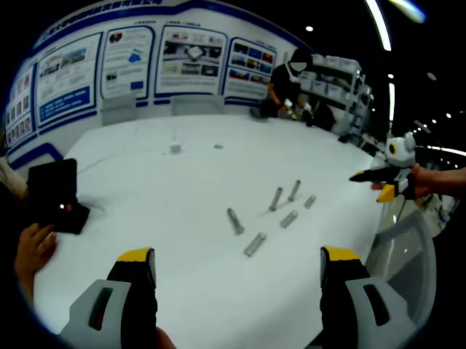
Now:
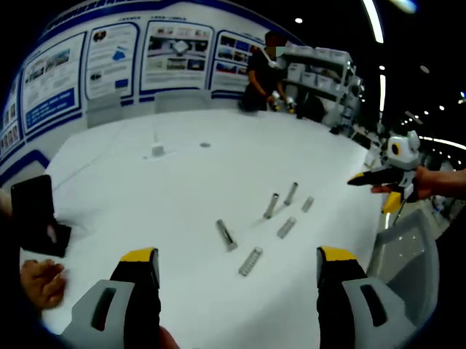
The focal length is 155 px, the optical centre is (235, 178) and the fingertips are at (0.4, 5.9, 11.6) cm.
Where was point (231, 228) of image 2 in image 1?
[239, 215]
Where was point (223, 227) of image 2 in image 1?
[232, 214]
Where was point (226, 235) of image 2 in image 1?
[234, 221]
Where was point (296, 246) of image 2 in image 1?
[298, 237]
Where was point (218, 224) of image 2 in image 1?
[227, 211]
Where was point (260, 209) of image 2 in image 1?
[266, 203]
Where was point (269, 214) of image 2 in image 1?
[274, 206]
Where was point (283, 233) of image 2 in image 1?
[286, 224]
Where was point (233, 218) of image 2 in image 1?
[241, 208]
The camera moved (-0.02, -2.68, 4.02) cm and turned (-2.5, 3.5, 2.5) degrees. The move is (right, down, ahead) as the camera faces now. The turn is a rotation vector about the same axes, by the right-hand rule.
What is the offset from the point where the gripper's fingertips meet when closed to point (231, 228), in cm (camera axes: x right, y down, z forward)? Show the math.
In image 1: (239, 215)
Lens distortion: small
Corrected for the turn = (239, 215) rotated by (2.5, -3.5, -2.5) degrees = (231, 208)
Parallax in y = 208 - 228 = -20 px
Pixels from centre = 208 - 178 = 30 px
Depth = (focal length * move down - pixels from centre * move ahead) / parallax = (155 * (-2.68) - 30 * 4.02) / (-20) = (-415.4 - 120.6) / (-20) = -536 / (-20) = 26.8 cm
Right of the camera ≈ -0.6 cm
Down from the camera ≈ 9.0 cm
From the fingertips = (right, down, depth) - fingertips = (-0.6, 9.0, 26.8) - (0.4, 5.9, 11.6) = (-1.0, 3.1, 15.2) cm
Between the fingers? no
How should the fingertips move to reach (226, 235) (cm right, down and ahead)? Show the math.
In image 1: (234, 221)
Lens distortion: too large to triangulate
Depth by eye ≈ 23.9 cm
Right of the camera ≈ -1.5 cm
Down from the camera ≈ 9.4 cm
From the fingertips = (right, down, depth) - fingertips = (-1.5, 9.4, 23.9) - (0.4, 5.9, 11.6) = (-1.9, 3.5, 12.3) cm
Between the fingers? no
